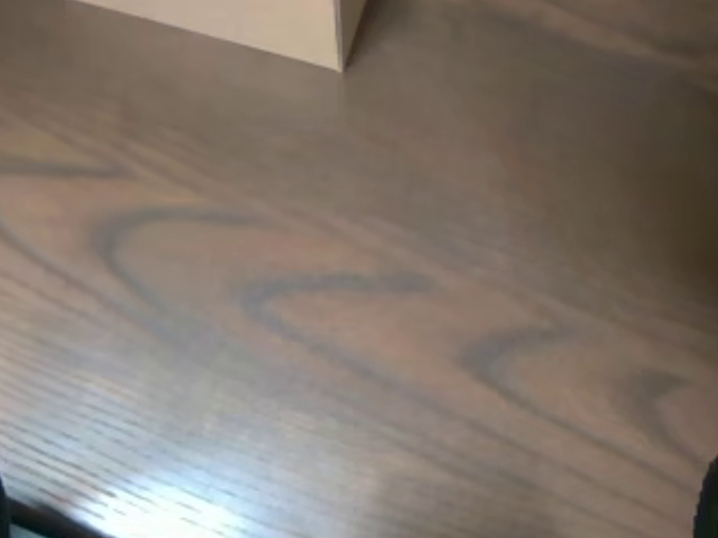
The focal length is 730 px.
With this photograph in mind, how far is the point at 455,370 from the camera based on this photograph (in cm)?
43.0

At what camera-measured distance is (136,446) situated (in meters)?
0.424

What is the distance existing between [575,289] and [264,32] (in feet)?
0.789

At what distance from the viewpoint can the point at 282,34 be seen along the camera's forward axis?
428mm

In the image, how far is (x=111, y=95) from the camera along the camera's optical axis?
1.501 ft

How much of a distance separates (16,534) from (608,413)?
0.339 m

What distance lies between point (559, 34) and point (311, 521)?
334 mm

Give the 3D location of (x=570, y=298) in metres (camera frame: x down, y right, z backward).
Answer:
(0.017, 0.126, -0.437)

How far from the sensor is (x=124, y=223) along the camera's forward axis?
0.444 m

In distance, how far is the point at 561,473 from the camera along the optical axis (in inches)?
16.59

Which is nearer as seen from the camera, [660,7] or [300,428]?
[300,428]

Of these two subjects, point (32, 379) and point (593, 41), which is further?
point (593, 41)

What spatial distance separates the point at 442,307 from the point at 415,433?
7.5cm

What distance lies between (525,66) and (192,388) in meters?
0.285

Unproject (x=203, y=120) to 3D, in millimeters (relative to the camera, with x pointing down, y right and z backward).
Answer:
(-94, -98, -454)

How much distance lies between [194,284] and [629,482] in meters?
0.276

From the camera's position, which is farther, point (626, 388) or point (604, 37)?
point (604, 37)

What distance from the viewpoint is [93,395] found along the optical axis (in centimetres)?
42.9

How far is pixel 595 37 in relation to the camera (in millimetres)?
462

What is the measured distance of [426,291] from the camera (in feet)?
1.436

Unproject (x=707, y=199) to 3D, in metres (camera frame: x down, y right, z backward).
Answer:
(-0.043, 0.213, -0.445)
